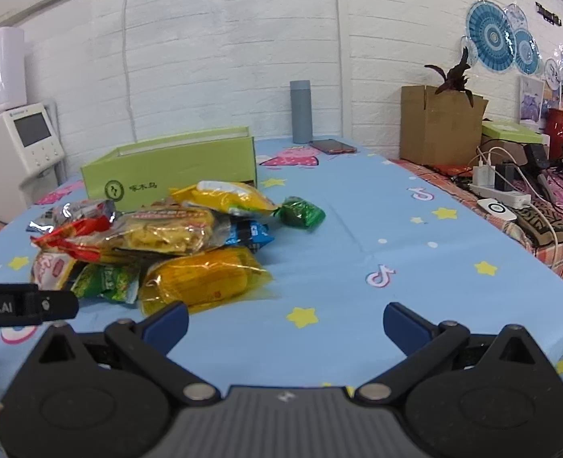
Input: What is the Euclidean distance between pixel (124,40) and pixel (487,328) (cm)? Round it. Digits only.
Output: 107
Input: does pixel (487,328) exceed 40 centimeters in distance from the camera
Reply YES or NO.
Output: NO.
Input: Range to pixel (506,201) (cm)? Round it. Digits only.
Output: 57
Input: Pixel (154,114) — depth (cm)? Round it. Digits only.
Output: 84
Input: At what distance from the camera does pixel (449,114) appear (cm)? Round it. Digits only.
Output: 78
Input: Give me the depth of pixel (425,163). Use cm. Round it. Digits only.
Output: 85
Input: If you measured straight from pixel (425,163) to pixel (506,201) with a ruler, what would you get (cm)? Round it. Digits only.
Output: 33
